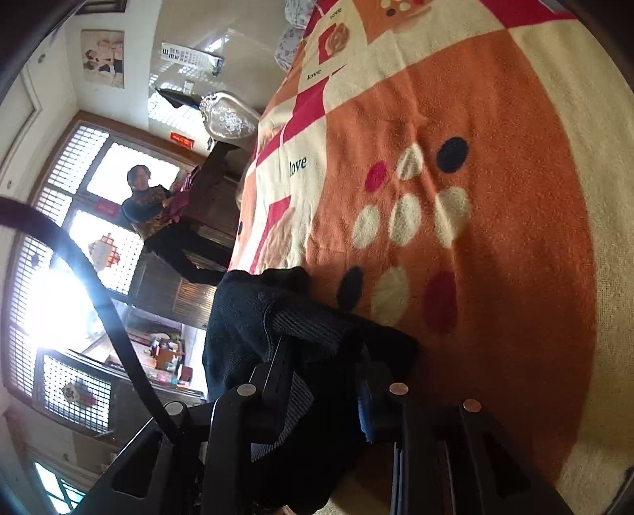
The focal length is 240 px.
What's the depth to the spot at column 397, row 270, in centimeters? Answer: 13 centimeters
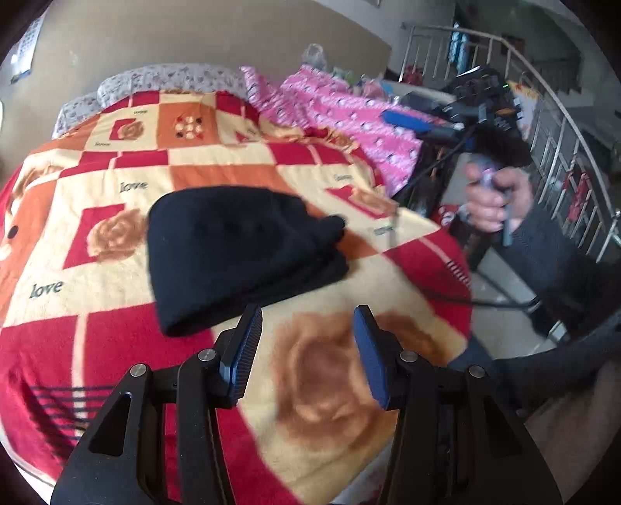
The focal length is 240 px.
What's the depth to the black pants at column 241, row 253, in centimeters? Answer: 23 centimeters
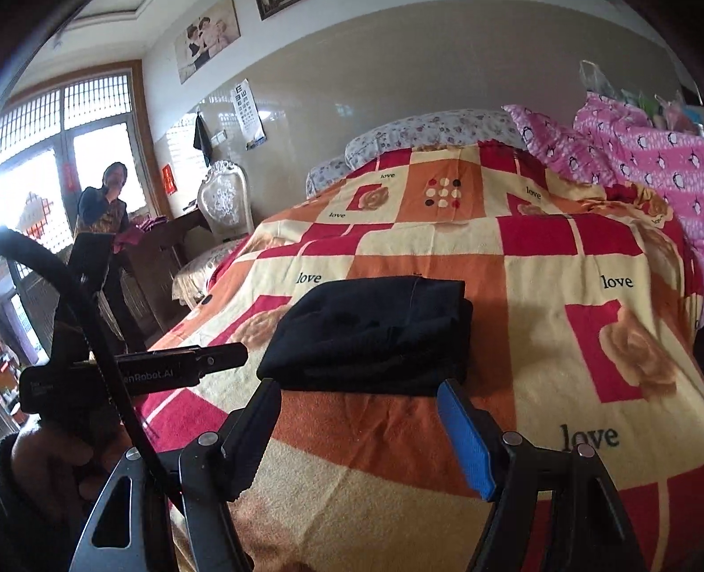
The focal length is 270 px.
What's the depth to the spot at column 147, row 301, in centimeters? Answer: 135 centimeters
